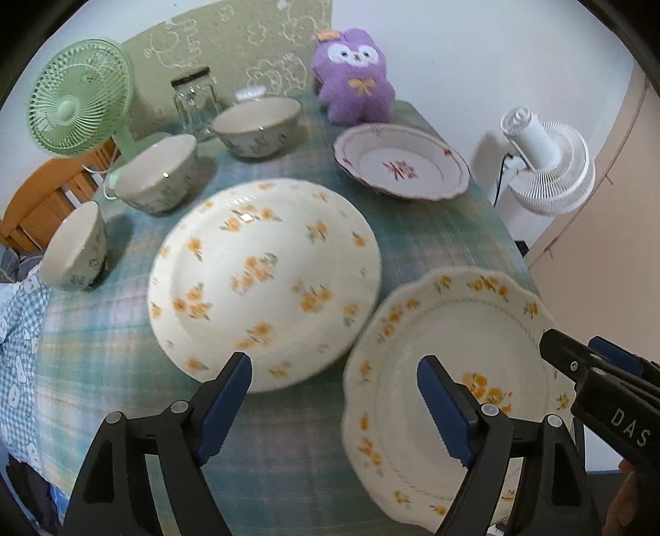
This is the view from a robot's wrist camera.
depth of the round flowered plate at (263, 285) ... 22 centimeters.
distance from camera to the scalloped plate at (474, 337) ... 20 centimeters.
proximity winner the bench at (445, 243) vs the pink-trimmed dish at (402, 163) ... The bench.
